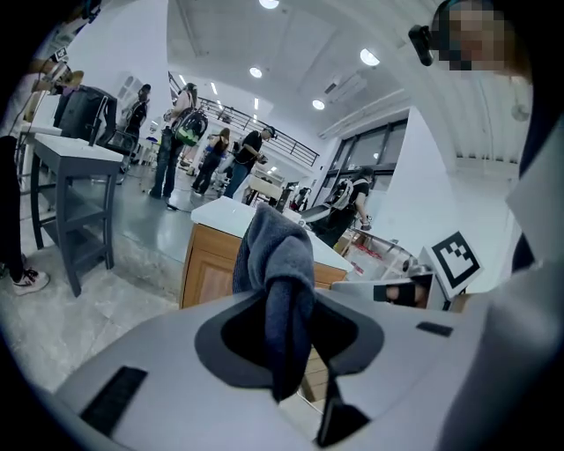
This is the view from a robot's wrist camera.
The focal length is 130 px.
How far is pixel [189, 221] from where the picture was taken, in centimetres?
Roughly 124.5 centimetres from the viewpoint.
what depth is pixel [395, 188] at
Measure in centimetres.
The depth is 231.4 centimetres.
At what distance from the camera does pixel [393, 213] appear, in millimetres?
Roughly 2226 millimetres.
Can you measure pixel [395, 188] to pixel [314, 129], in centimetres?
About 492.4 centimetres.
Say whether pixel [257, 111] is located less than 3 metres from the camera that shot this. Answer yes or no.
No.
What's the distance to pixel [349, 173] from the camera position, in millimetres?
It's about 4248 millimetres away.
